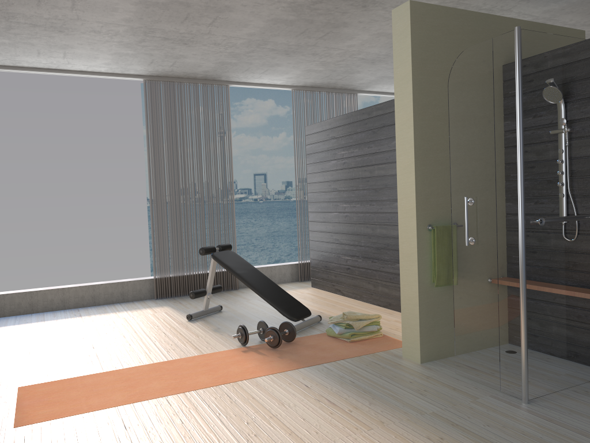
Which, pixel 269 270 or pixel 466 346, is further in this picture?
pixel 269 270

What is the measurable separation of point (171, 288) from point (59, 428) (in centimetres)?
380

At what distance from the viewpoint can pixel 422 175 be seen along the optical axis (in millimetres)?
3565

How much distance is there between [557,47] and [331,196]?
11.8 feet

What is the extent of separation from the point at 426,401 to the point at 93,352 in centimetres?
272

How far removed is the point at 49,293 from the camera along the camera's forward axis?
592 cm

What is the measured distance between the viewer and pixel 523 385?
286 cm

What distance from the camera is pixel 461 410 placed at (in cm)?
280

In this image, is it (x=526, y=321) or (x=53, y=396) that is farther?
(x=53, y=396)

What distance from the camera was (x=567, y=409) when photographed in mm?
2757

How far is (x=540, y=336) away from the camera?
9.48 feet

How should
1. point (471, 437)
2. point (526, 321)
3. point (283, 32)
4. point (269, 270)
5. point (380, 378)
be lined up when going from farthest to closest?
point (269, 270) → point (283, 32) → point (380, 378) → point (526, 321) → point (471, 437)

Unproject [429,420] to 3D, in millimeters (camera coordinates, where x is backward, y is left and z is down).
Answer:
(-2692, -709, 1049)

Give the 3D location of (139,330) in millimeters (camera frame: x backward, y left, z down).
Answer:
(-4888, 1491, 1039)

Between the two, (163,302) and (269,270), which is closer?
(163,302)

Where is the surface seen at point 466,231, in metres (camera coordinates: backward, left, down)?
(-3.10, -1.04, 0.06)

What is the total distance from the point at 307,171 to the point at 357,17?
2568 millimetres

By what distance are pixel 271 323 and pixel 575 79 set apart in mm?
3245

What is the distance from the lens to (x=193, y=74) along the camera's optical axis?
6288mm

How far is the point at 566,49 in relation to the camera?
2935mm

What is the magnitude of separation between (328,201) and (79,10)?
3.42 metres

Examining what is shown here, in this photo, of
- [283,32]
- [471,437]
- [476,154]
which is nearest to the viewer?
[471,437]

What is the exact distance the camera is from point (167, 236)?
645 centimetres
